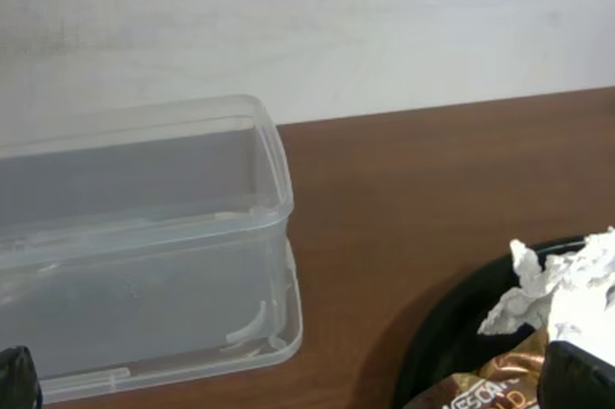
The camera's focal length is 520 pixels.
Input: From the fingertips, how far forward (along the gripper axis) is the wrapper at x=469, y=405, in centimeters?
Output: About 11 cm
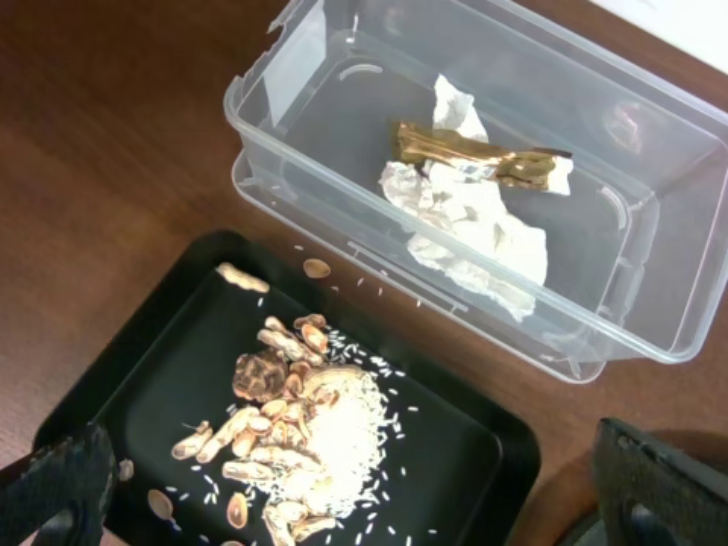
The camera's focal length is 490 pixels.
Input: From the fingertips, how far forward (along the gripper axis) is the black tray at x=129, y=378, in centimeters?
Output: About 20 cm
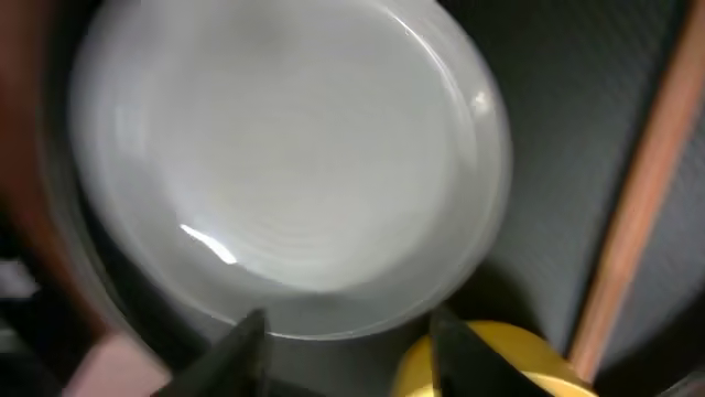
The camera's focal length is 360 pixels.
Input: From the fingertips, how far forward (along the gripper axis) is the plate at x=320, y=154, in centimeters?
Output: About 9 cm
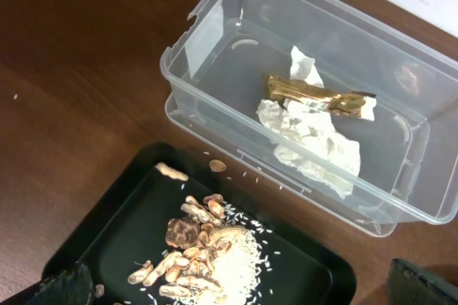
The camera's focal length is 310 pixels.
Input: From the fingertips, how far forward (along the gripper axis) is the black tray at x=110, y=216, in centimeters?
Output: About 21 cm
